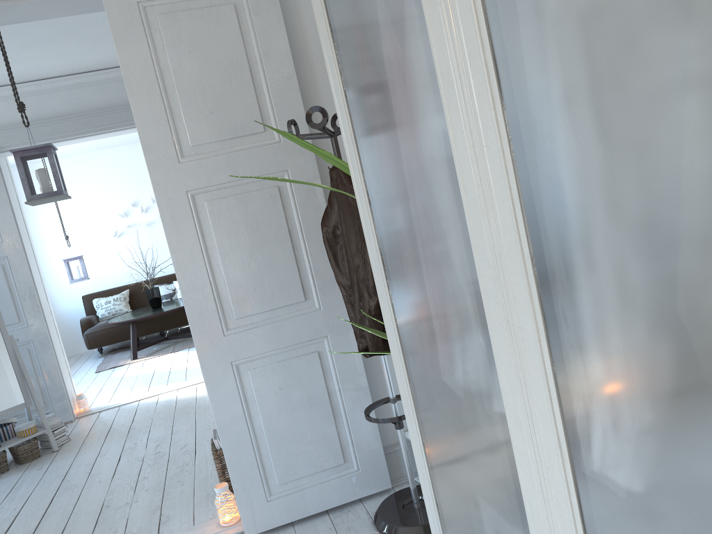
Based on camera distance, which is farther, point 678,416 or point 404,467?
point 404,467

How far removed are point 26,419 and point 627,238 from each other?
4822mm

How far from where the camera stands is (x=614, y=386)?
2.55 meters

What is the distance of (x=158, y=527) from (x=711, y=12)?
325 centimetres

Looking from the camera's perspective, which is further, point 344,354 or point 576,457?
point 576,457

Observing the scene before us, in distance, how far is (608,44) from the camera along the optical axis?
2.60 meters

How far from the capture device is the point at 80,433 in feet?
16.0

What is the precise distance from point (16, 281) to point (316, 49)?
12.2 feet

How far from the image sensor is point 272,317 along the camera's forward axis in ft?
8.48

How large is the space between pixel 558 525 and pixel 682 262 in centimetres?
219

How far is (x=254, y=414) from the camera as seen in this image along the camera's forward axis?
2.59m

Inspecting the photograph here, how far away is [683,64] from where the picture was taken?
2.46 m

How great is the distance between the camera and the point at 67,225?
350 inches

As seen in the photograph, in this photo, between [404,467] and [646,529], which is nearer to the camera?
[646,529]

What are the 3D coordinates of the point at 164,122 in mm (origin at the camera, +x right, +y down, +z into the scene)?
(-751, -610, 2418)

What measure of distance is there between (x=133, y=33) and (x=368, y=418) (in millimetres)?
1744

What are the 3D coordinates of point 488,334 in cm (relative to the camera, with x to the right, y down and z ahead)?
(70, 30, 328)

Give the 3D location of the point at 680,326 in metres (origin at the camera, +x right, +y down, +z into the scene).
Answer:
(1.31, 0.19, 2.48)

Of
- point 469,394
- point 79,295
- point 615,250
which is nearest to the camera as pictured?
point 615,250

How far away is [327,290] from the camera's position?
2626mm

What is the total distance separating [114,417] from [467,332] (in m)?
3.37

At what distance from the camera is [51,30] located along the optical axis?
4.02 metres

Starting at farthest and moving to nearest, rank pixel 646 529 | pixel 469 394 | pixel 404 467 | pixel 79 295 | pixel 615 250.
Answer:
pixel 79 295 → pixel 469 394 → pixel 404 467 → pixel 615 250 → pixel 646 529
